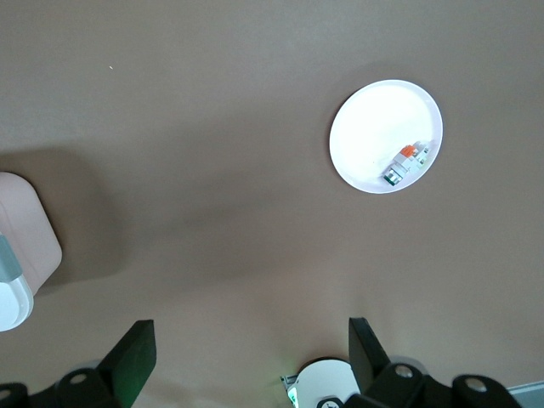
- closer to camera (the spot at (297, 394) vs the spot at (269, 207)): the spot at (269, 207)
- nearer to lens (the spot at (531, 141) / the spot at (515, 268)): the spot at (531, 141)
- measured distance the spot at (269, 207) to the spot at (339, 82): 238 millimetres
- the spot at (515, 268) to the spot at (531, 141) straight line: 257 millimetres
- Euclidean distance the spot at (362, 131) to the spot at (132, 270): 495 millimetres
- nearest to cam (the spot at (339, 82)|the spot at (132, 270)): the spot at (339, 82)
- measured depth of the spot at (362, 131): 540 millimetres
